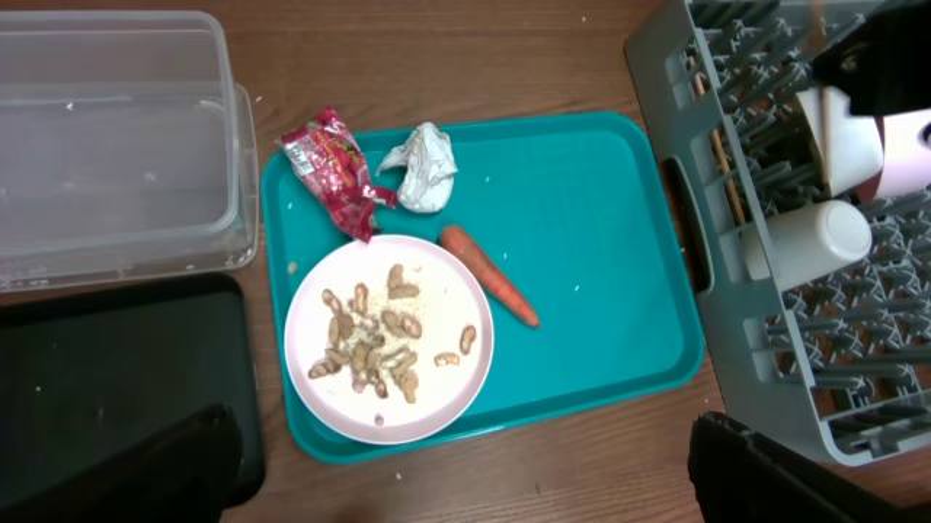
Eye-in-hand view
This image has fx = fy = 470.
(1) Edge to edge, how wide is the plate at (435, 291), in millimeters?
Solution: 187 mm
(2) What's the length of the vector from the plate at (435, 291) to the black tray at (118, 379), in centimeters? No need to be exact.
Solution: 28 cm
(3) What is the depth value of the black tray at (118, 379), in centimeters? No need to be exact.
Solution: 40 cm
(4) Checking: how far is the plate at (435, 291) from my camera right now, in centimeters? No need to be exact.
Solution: 45 cm
